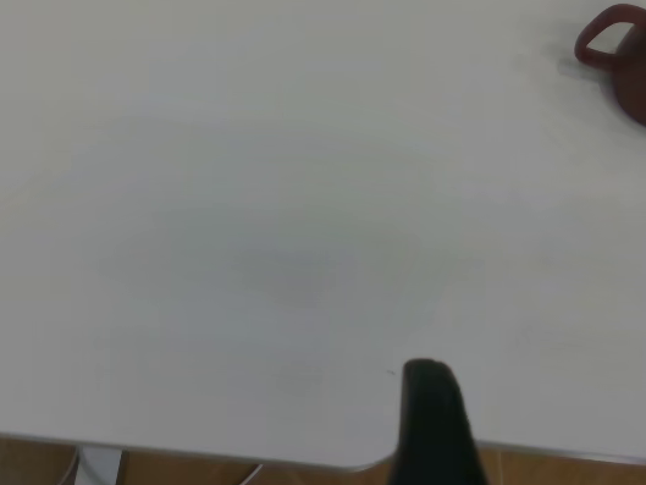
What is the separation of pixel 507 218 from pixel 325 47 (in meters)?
0.165

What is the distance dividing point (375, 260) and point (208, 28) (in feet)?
0.635

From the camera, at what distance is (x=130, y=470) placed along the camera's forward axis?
1018 mm

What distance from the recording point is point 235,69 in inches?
19.17

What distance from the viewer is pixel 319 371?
1.389 feet

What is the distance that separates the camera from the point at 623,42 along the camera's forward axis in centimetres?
47.7

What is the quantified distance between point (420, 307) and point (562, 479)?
2.348 feet

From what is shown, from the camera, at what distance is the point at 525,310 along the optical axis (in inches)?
17.46

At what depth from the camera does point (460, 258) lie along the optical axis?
0.452m

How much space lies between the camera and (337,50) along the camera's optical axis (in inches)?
19.61

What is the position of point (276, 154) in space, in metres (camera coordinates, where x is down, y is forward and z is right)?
(-0.055, 0.467, -0.029)

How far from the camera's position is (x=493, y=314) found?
0.441 meters

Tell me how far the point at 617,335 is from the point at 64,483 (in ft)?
2.811

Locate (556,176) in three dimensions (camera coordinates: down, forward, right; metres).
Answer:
(-0.042, 0.478, 0.148)

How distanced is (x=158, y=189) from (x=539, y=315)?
23.9 cm

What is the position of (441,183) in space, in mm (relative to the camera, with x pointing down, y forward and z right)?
(-37, 468, 74)

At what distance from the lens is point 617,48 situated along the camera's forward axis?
1.676 ft

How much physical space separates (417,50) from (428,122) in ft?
0.180
